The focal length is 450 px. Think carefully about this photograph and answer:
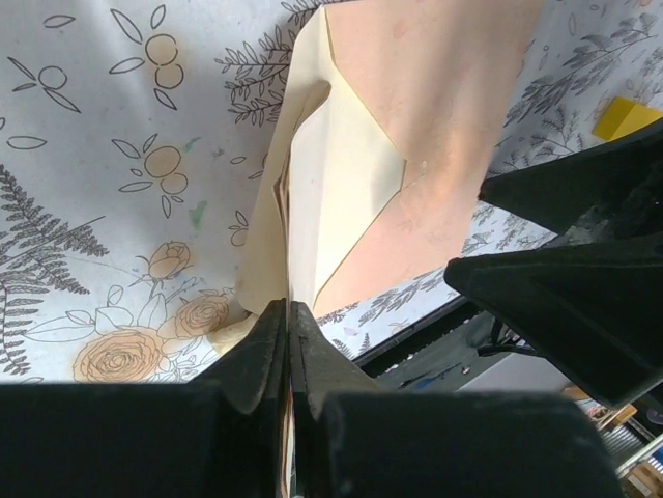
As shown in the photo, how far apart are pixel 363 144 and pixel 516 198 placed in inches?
4.40

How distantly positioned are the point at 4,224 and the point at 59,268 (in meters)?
0.025

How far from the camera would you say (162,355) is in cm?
20.5

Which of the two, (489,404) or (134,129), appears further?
(134,129)

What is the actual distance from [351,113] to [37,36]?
0.364ft

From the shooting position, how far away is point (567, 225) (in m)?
0.257

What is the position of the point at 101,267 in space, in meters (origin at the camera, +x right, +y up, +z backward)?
(-0.087, -0.007, -0.160)

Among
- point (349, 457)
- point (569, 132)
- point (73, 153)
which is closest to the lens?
point (349, 457)

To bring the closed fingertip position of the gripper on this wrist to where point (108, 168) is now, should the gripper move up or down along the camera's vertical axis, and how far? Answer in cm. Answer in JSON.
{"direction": "up", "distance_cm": 4.7}

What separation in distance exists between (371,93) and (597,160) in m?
0.128

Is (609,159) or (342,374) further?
(609,159)

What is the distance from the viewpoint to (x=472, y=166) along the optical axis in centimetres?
24.6

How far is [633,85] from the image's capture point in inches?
11.46

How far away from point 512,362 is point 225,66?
0.469 meters

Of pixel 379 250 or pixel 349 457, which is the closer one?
pixel 349 457

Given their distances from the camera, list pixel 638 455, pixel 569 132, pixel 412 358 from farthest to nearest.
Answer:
pixel 638 455
pixel 412 358
pixel 569 132

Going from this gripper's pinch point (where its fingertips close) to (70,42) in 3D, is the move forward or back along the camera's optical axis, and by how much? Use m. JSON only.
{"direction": "back", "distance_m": 0.033}

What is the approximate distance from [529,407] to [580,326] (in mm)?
163

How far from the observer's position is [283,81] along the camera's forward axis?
0.517 ft

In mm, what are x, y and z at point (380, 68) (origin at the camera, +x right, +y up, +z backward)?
(19, 70, -177)

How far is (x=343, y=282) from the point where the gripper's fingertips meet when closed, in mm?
100

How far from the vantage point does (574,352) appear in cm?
18.1

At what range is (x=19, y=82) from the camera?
4.47 inches

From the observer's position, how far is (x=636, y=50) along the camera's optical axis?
268mm

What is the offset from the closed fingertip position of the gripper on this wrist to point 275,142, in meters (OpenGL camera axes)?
(-0.006, 0.060, -0.017)

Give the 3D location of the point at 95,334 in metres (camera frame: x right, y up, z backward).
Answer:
(-0.098, -0.036, -0.177)

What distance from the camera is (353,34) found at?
16.1 centimetres
